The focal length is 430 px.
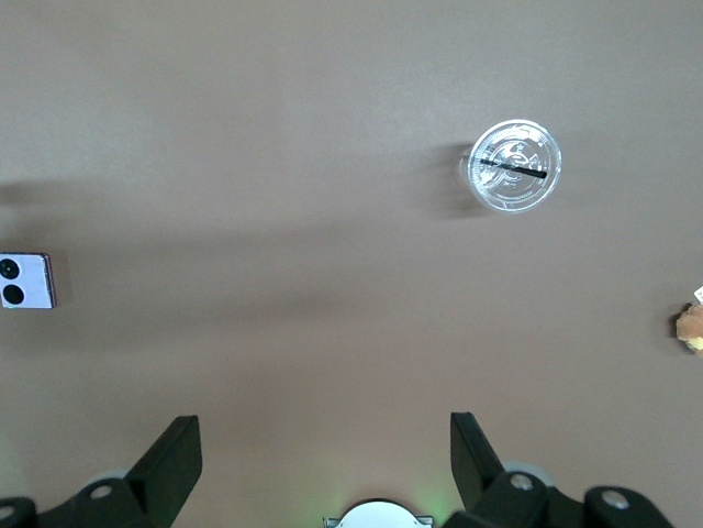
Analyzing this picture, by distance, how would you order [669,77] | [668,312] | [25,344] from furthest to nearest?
1. [25,344]
2. [668,312]
3. [669,77]

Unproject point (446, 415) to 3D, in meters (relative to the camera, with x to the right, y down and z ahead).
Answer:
(0.145, 0.234, 0.665)

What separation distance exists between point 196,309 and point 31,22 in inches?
17.44

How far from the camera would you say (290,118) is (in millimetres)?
576

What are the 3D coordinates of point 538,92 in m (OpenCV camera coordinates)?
(0.241, -0.226, 0.552)

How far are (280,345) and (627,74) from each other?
23.78 inches

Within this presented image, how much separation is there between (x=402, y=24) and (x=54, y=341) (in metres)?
0.703

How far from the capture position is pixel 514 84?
0.551 m

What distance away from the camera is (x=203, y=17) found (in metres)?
0.552

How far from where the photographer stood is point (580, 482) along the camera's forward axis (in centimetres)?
68.1

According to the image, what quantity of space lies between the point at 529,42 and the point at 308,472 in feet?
2.350

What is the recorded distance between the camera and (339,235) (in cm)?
60.9

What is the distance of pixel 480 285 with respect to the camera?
61.6 centimetres

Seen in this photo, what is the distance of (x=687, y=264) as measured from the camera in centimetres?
59.3

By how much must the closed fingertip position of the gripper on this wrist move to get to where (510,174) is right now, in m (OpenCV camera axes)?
(0.188, -0.163, 0.317)

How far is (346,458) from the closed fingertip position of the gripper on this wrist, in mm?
587

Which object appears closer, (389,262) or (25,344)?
(389,262)

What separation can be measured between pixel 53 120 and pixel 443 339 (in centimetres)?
64.1

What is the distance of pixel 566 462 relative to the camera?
2.211 feet

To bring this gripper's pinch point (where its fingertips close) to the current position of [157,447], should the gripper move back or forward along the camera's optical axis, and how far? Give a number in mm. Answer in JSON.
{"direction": "back", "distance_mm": 39}

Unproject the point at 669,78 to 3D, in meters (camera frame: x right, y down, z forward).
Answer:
(0.404, -0.240, 0.540)

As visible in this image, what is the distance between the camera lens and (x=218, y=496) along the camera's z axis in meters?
0.723

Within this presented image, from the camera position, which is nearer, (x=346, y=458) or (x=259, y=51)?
(x=259, y=51)

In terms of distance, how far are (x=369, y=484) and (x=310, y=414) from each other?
0.160 meters

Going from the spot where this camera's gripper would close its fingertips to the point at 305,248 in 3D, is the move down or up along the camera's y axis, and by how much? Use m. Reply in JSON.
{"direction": "up", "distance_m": 0.085}

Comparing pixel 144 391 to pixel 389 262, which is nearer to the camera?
pixel 389 262

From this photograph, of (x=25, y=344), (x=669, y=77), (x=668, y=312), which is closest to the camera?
(x=669, y=77)
